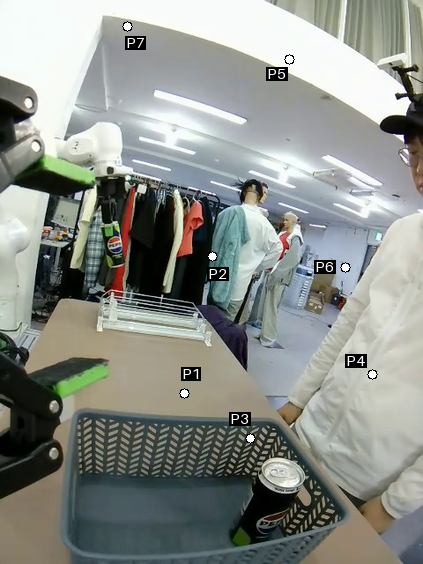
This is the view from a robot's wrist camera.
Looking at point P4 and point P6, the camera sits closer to point P4.
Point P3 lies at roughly 0.5 metres from the camera.
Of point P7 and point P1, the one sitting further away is point P7.
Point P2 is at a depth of 2.3 metres.
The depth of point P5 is 2.1 metres.
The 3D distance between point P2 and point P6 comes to 4.1 metres.
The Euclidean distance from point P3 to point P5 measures 2.8 metres.
